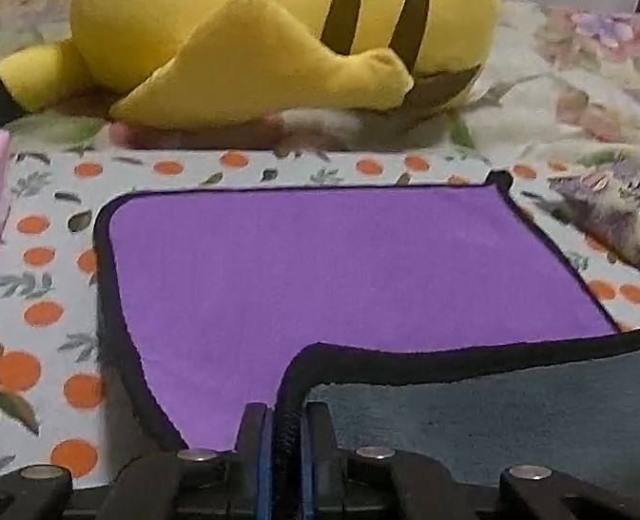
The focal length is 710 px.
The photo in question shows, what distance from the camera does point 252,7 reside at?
0.46 meters

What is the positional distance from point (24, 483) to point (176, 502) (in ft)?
0.07

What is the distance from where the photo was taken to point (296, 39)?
49.4 cm

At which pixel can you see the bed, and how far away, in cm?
(619,73), 89.7 cm

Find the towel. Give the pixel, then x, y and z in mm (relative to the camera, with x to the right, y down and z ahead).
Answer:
(343,263), at (14, 2, 419)

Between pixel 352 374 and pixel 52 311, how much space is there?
9.00 inches

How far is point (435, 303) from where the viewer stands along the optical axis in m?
0.40

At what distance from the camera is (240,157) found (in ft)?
1.71

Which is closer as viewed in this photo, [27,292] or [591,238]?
[27,292]

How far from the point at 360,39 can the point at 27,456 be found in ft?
1.44

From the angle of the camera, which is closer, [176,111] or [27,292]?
[27,292]

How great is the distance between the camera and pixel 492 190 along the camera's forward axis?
1.716 feet

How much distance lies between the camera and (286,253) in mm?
421

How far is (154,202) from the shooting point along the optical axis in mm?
447

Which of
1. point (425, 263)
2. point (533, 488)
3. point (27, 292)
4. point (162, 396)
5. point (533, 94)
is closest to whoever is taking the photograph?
point (533, 488)

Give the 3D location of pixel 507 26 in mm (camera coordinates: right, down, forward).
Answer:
(265, -327, 933)

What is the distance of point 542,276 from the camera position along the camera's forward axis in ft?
1.44

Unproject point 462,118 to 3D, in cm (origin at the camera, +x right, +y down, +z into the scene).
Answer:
(14.3, -14.1, 68.7)

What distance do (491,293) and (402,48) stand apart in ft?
0.87
